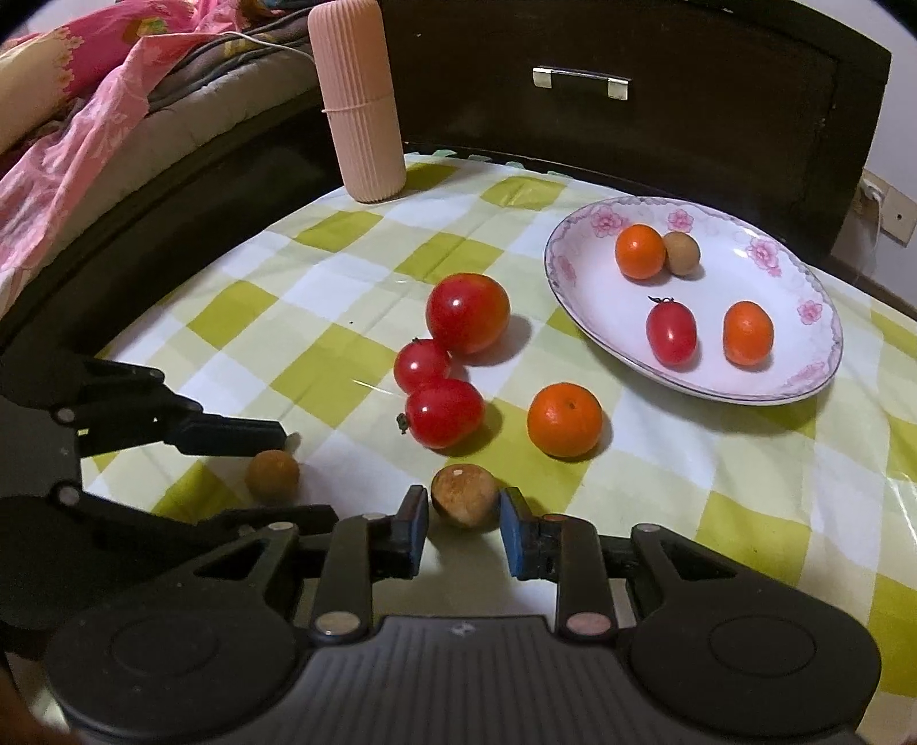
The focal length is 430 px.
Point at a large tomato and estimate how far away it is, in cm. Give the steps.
Location: (469, 306)
Endpoints: (442, 345), (492, 279)
Span in the image = √((492 − 442)² + (345 − 279)²) = 83 px
Physical span ≈ 4.1 cm
Depth = focal length × physical span / span in the image = 430 × 4.1 / 83 = 21.2 cm
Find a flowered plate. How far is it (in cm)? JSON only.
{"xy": [743, 265], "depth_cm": 23.8}
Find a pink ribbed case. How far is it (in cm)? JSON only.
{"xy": [367, 112], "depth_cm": 27.7}
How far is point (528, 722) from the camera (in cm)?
3.8
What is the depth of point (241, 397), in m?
0.218
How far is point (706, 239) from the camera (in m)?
0.252
